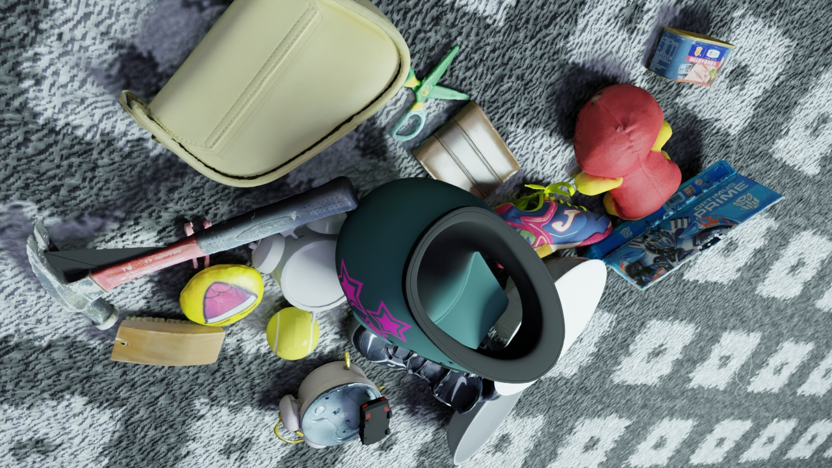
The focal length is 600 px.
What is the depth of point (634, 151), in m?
0.74
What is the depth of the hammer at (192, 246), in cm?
59.2
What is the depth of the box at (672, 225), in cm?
86.4
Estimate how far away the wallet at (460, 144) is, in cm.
73.4
